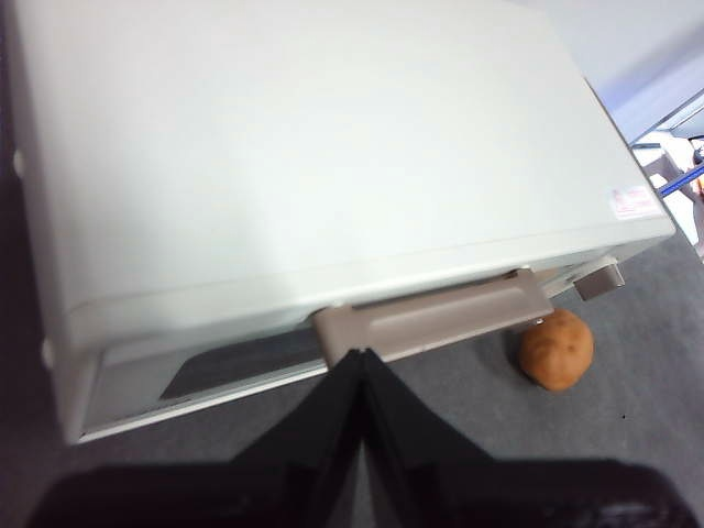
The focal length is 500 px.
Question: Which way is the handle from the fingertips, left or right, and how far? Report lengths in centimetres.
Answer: 3.2 cm right.

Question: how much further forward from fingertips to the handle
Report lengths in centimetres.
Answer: About 9.5 cm.

